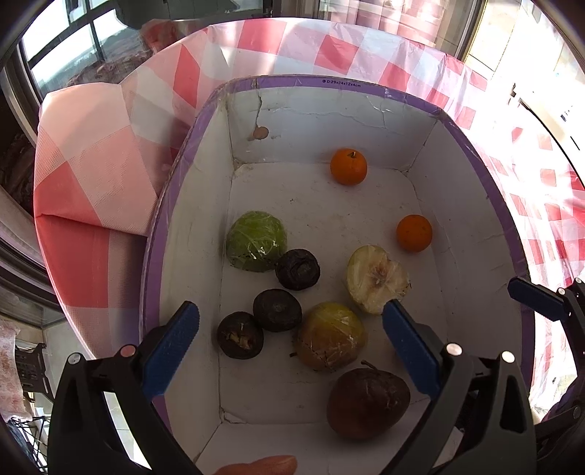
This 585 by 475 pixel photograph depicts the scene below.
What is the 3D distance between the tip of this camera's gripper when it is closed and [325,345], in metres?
0.062

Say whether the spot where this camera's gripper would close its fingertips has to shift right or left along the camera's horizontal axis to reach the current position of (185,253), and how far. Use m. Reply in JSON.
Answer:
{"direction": "left", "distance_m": 0.069}

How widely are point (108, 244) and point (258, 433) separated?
190 millimetres

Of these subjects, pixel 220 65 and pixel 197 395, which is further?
pixel 220 65

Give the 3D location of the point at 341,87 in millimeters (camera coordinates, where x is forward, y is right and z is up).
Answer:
(187, 50, 155)

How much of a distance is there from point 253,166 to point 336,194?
10.7cm

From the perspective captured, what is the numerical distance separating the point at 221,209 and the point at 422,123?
243mm

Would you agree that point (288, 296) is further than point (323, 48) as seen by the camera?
No

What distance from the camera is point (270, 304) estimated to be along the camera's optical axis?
0.178m

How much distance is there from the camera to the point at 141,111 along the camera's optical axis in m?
0.102

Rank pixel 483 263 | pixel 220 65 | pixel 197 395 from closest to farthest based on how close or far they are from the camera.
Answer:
pixel 197 395 → pixel 483 263 → pixel 220 65

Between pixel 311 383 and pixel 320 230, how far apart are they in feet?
0.502

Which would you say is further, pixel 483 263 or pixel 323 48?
pixel 323 48

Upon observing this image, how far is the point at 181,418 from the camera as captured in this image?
0.092 metres

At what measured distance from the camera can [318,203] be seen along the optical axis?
0.250 metres

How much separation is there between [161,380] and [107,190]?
0.085 m

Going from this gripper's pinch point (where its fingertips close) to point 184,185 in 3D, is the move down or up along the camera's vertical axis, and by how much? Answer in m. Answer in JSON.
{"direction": "up", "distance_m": 0.071}

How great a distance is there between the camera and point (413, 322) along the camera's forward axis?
0.276 ft

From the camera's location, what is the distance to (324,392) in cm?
16.8

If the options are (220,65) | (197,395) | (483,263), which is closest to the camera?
(197,395)

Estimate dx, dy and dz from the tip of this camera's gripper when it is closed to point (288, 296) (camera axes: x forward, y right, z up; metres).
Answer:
(0.055, -0.002, -0.011)

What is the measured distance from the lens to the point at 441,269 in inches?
8.44

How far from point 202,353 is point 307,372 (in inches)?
3.66

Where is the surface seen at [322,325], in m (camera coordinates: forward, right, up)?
(0.169, 0.024, -0.067)

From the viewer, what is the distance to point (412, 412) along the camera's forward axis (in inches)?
6.08

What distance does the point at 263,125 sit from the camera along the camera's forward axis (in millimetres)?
223

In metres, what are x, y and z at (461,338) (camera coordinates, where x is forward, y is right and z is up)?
(0.168, 0.175, -0.101)
